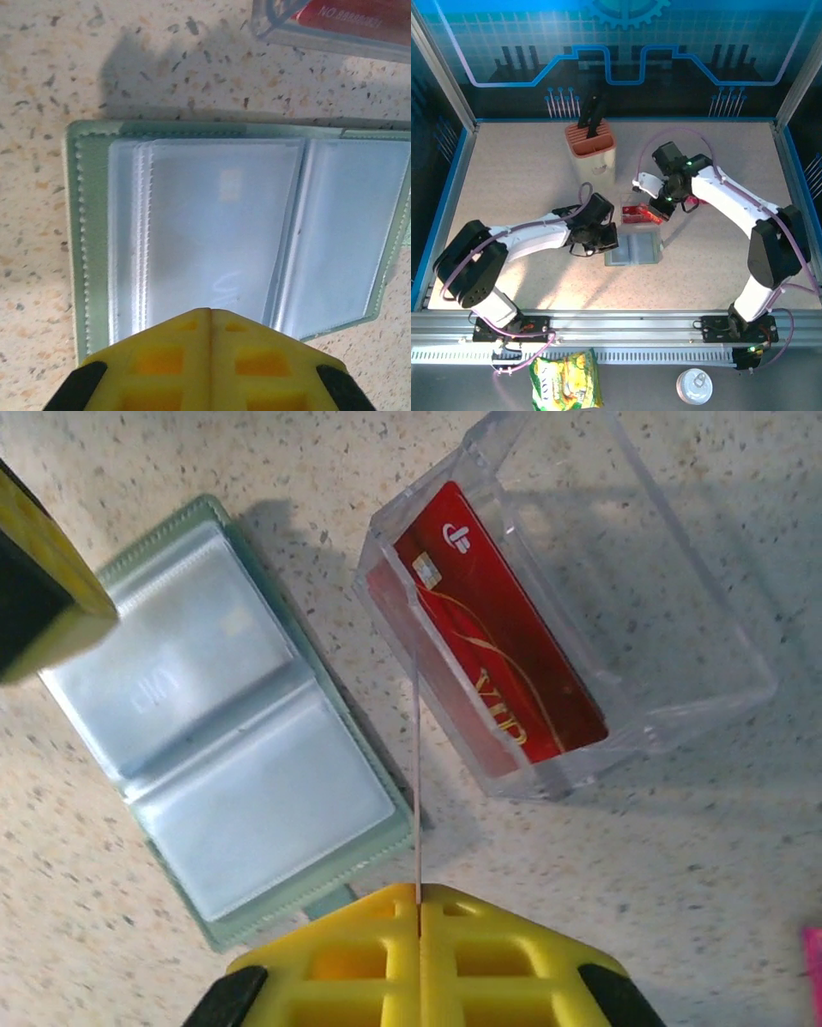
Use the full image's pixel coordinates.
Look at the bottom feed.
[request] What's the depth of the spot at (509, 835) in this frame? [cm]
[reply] roughly 20.1 centimeters
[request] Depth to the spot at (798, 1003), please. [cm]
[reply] roughly 19.8 centimeters
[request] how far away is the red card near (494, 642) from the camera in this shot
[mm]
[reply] roughly 153 millimeters
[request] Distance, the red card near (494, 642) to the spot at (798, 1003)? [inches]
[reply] roughly 7.6 inches
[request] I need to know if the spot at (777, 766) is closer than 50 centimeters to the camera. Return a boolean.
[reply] true
